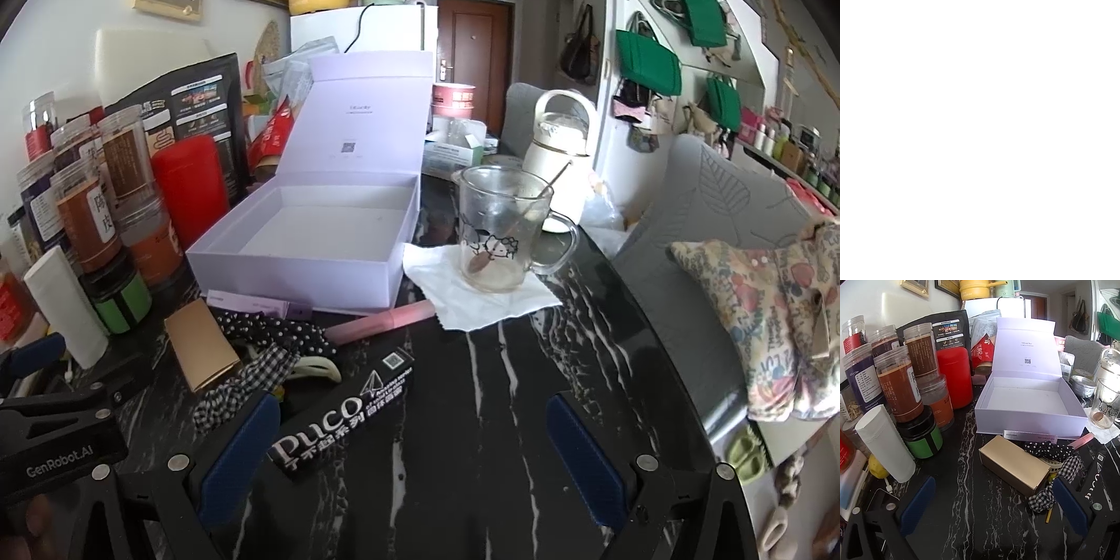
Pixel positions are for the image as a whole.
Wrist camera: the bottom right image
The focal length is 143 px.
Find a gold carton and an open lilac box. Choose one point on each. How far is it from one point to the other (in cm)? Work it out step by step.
Gold carton: at (1014, 465), depth: about 18.9 cm
Open lilac box: at (1030, 398), depth: about 38.6 cm
Gap across the image: about 16.5 cm
Depth gap = 38.6 - 18.9 = 19.7 cm
Straight-line distance = sqrt(gap across the image^2 + depth gap^2) = sqrt(16.5^2 + 19.7^2) = 25.7 cm
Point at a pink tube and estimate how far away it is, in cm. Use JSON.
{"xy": [1082, 440], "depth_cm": 24.7}
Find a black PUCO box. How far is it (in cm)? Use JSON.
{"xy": [1095, 482], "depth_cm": 16.6}
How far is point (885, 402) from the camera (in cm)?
19.2
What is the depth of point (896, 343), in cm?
17.4
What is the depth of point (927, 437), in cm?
22.3
